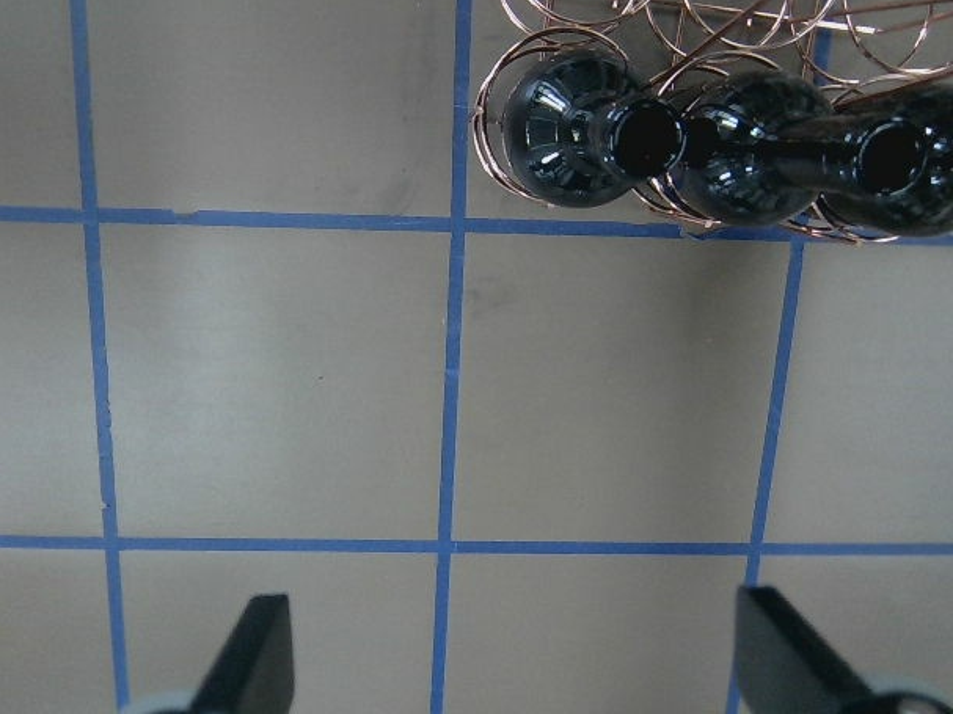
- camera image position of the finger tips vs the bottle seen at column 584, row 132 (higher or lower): lower
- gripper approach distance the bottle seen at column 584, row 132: 6.0 in
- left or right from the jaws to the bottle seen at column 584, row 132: right
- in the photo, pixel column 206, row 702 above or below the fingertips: below
